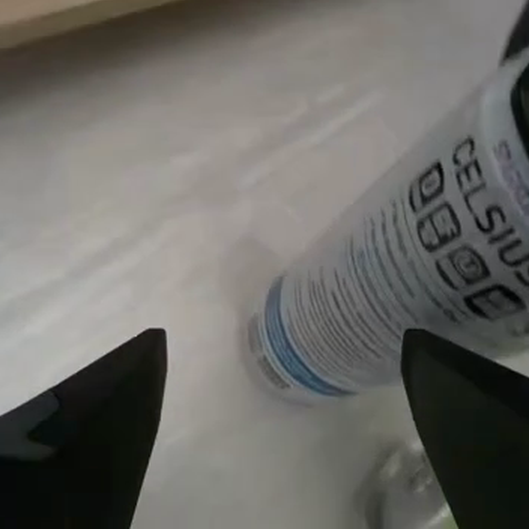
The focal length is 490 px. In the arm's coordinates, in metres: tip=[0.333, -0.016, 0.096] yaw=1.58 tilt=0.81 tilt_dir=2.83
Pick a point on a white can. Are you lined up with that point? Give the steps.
White can: at (454, 256)
Spot straight below the gripper: (186, 405)
Offset right in the image ≈ 0.029 m
Offset up in the image ≈ 0.016 m
Image right, in the arm's axes = (cos(yaw), sin(yaw)) = (cos(1.58), sin(1.58)) = (-0.009, 1.000)
Image up, in the arm's axes = (-sin(yaw), cos(yaw)) = (-1.000, -0.009)
Move = offset right · image right + offset up · image up = 0.029 · (-0.009, 1.000) + 0.016 · (-1.000, -0.009) = (-0.016, 0.029) m
Target = tip + move = (0.333, -0.016) + (-0.016, 0.029) = (0.317, 0.013) m
Length of the move = √((-0.016)² + 0.029²) = 0.033 m
Lined up (within 0.02 m)? 0.033 ≥ 0.02, so no
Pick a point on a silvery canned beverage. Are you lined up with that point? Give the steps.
Silvery canned beverage: at (528, 236)
Spot straight below the gripper: (186, 405)
Offset right in the image ≈ 0.032 m
Offset up in the image ≈ 0.014 m
Image right, in the arm's axes = (cos(yaw), sin(yaw)) = (cos(1.58), sin(1.58)) = (-0.009, 1.000)
Image up, in the arm's axes = (-sin(yaw), cos(yaw)) = (-1.000, -0.009)
Move = offset right · image right + offset up · image up = 0.032 · (-0.009, 1.000) + 0.014 · (-1.000, -0.009) = (-0.014, 0.032) m
Target = tip + move = (0.333, -0.016) + (-0.014, 0.032) = (0.319, 0.016) m
Length of the move = √((-0.014)² + 0.032²) = 0.035 m
Lined up (within 0.02 m)? 0.035 ≥ 0.02, so no
